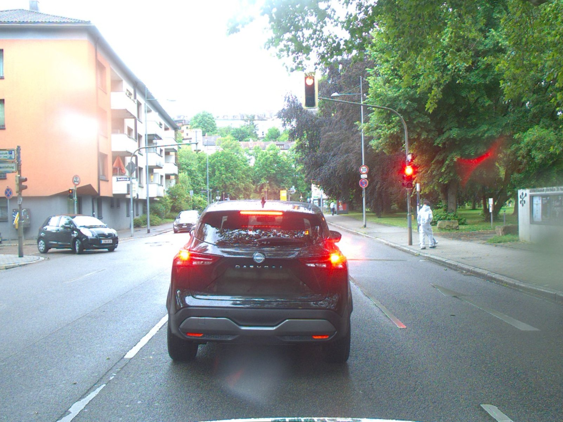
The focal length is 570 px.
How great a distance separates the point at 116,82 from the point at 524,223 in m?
32.6

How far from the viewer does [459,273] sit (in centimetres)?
1406

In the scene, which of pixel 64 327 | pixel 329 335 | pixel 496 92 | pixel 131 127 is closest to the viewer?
pixel 329 335

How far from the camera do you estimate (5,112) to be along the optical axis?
33315 millimetres

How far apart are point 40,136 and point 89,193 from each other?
13.7 ft

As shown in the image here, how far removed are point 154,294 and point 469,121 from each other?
1053 inches

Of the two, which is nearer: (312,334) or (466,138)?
(312,334)

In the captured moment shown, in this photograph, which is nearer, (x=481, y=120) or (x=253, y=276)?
(x=253, y=276)

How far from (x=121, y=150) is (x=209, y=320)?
3602cm

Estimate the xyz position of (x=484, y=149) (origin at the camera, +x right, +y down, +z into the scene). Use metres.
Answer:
(11.43, -3.28, 31.86)

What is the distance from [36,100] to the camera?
33.2 meters

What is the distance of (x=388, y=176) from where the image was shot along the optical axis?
2065 inches

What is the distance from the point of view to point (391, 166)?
51.9m

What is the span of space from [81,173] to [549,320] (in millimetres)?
29944

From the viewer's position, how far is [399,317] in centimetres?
818

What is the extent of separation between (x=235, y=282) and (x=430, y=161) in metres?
31.6

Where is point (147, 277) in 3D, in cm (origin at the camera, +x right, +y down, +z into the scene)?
(-307, 146, 1304)

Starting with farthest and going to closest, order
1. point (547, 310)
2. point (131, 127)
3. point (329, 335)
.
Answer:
point (131, 127) → point (547, 310) → point (329, 335)

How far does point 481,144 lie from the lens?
32.1 m

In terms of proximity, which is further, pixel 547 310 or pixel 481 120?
pixel 481 120

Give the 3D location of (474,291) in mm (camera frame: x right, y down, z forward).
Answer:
(3740, 1483, 11006)

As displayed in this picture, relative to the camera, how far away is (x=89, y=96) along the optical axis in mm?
33518

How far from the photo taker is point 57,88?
33286mm
